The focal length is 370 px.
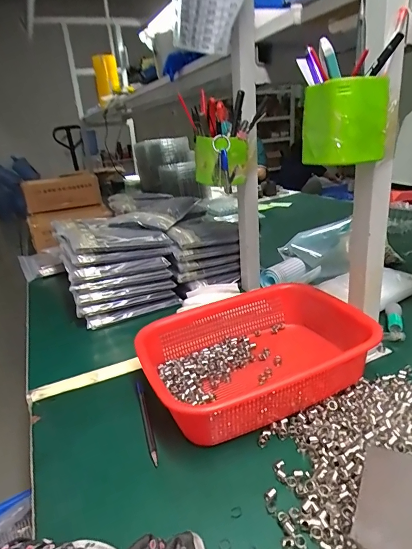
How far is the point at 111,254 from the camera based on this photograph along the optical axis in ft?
2.33

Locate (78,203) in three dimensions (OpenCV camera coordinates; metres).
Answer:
(-0.526, -0.296, 1.543)

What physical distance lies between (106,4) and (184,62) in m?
1.78

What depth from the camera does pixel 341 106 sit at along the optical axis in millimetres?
372

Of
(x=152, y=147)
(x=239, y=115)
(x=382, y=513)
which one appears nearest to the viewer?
(x=382, y=513)

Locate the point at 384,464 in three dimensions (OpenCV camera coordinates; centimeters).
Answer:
(14.8, 15.7, 31.0)

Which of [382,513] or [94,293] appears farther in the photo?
[94,293]

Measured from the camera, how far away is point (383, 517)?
11.01 inches

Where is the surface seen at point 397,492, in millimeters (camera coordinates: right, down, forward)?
(149, 170, 290)

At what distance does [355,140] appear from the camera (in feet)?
1.25

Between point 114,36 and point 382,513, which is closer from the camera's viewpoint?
point 382,513

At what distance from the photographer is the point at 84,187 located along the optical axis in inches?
59.00

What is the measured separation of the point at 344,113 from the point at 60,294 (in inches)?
37.27

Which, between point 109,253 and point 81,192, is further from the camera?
point 81,192

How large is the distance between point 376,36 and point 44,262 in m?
0.97

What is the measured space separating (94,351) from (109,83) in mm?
1443

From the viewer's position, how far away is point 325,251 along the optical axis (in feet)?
2.80

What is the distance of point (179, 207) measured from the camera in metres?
0.87

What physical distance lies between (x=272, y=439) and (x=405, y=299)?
0.43 m

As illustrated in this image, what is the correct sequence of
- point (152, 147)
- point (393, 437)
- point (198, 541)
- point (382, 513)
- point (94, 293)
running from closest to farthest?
1. point (198, 541)
2. point (382, 513)
3. point (393, 437)
4. point (94, 293)
5. point (152, 147)

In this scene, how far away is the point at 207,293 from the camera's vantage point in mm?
755

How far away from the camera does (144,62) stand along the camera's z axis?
4.597 feet

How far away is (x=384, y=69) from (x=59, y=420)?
1.828 ft
